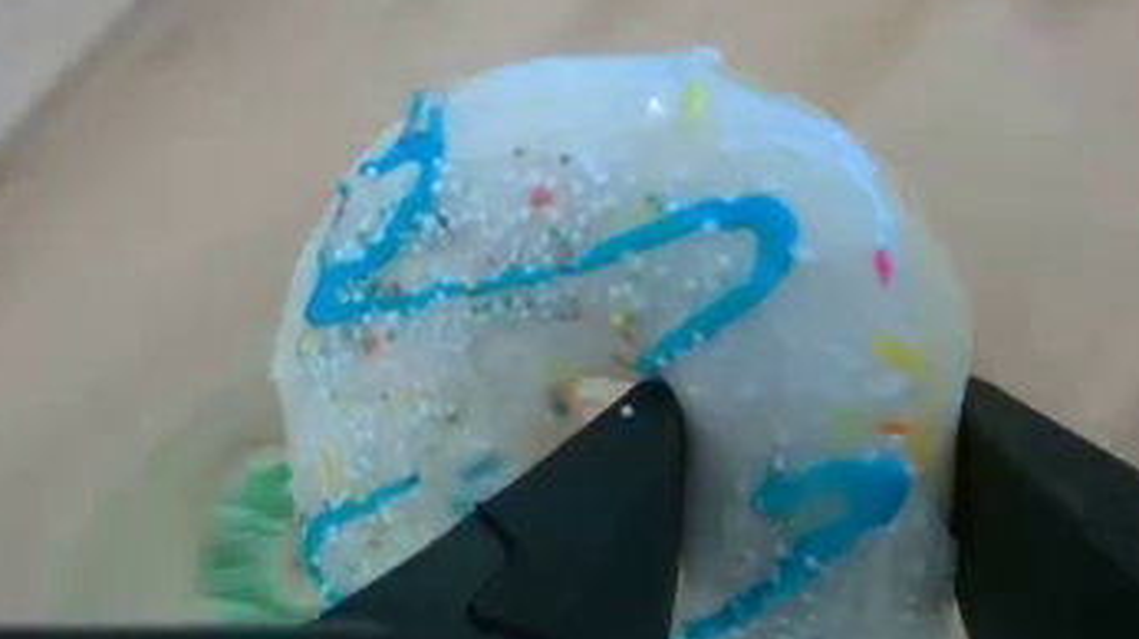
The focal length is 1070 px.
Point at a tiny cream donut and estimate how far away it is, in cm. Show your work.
Position in the image: (617, 219)
Edge pixels: (336, 201), (949, 600)
Apparent size = √((949 - 336)² + (600 - 201)²) = 731 px
Real size ≈ 7.1 cm
Depth = focal length · real size / apparent size = 1070 · 7.1 / 731 = 10.4 cm
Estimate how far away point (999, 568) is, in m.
0.09
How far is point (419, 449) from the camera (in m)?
0.10
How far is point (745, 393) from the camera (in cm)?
9.2
